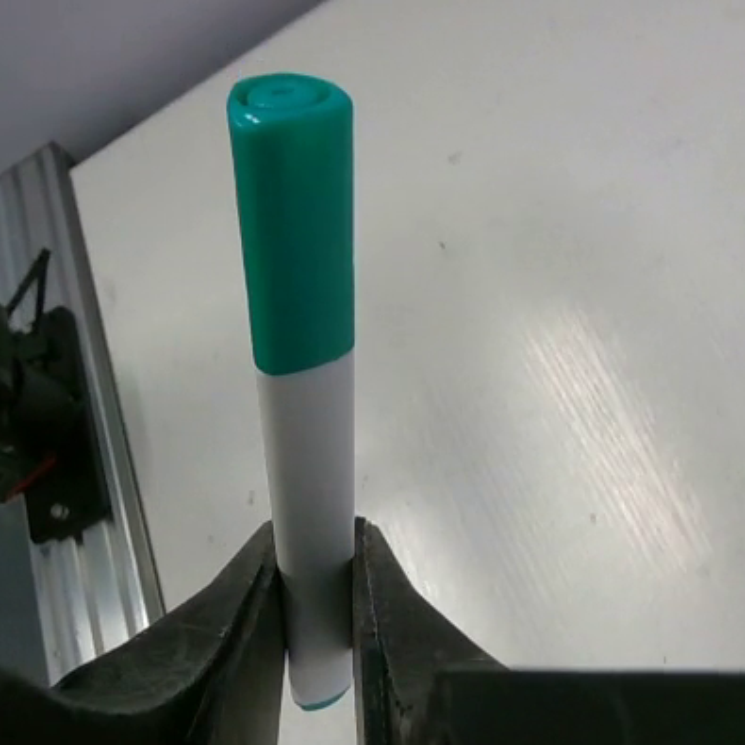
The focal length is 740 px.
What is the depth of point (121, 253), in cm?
63.8
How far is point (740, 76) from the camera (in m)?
0.468
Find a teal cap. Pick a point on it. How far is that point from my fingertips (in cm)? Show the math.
Where the fingertips would meet: pixel (319, 541), depth: about 14.9 cm
Teal cap: pixel (291, 121), depth: about 7.8 cm
Forward = object depth - fingertip depth = 7.8 - 14.9 = -7.1 cm
Right of the fingertips: about 0.0 cm
Down from the fingertips: about -5.3 cm
Distance = sqrt(forward^2 + right^2 + down^2) = sqrt((-7.1)^2 + 0.0^2 + (-5.3)^2) = 8.9 cm
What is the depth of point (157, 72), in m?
0.689
